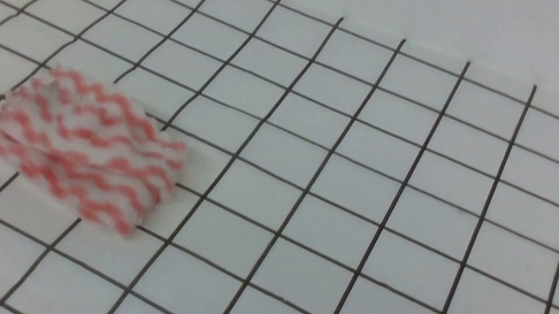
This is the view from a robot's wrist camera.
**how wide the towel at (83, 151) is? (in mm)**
110 millimeters

